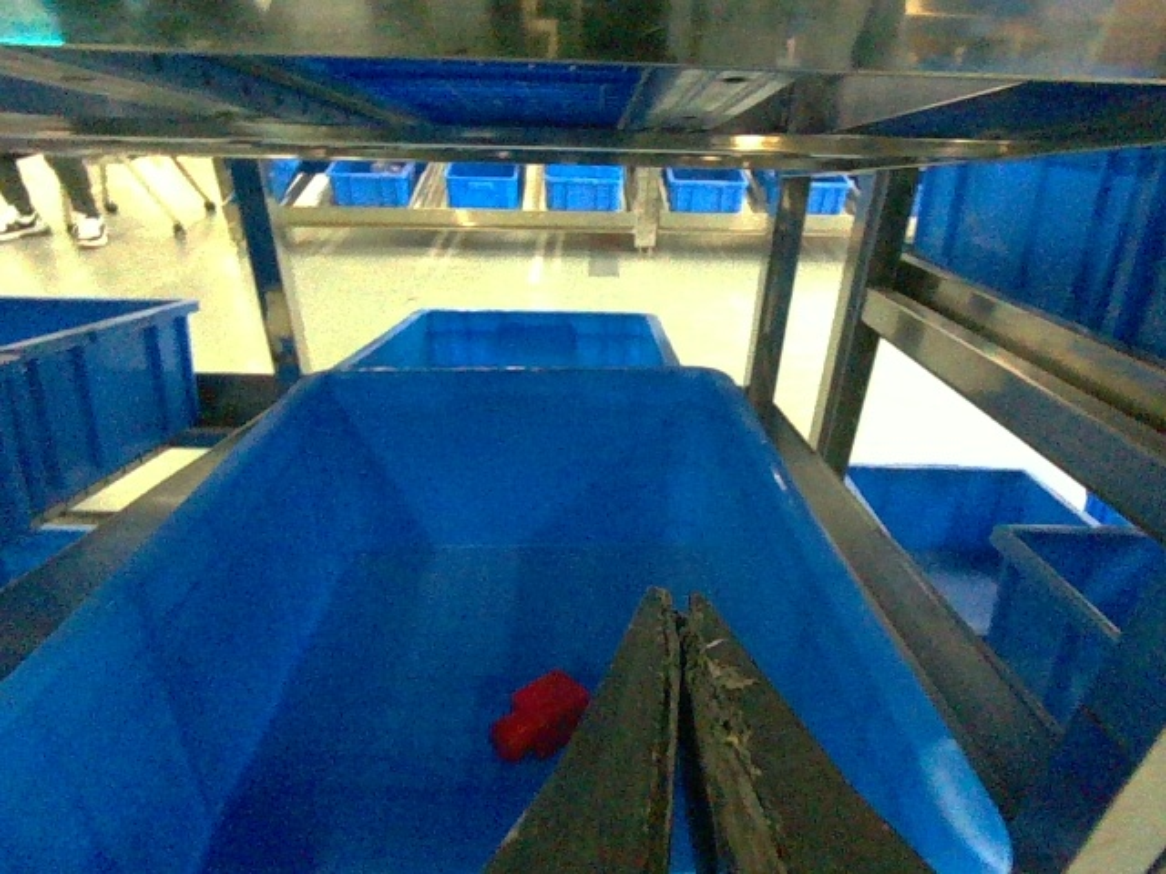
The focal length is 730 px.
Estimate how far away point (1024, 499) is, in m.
1.158
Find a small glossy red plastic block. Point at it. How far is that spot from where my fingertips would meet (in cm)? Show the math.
Where the fingertips would meet: pixel (657, 619), depth: about 10.1 cm
Small glossy red plastic block: pixel (542, 712), depth: about 42.3 cm
Forward = object depth - fingertip depth = 42.3 - 10.1 = 32.2 cm
Right of the fingertips: about -3.8 cm
Down from the fingertips: about 12.7 cm
Straight-line distance = sqrt(forward^2 + right^2 + down^2) = sqrt(32.2^2 + (-3.8)^2 + 12.7^2) = 34.8 cm
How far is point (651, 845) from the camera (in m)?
0.062
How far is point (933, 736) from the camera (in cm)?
23.5
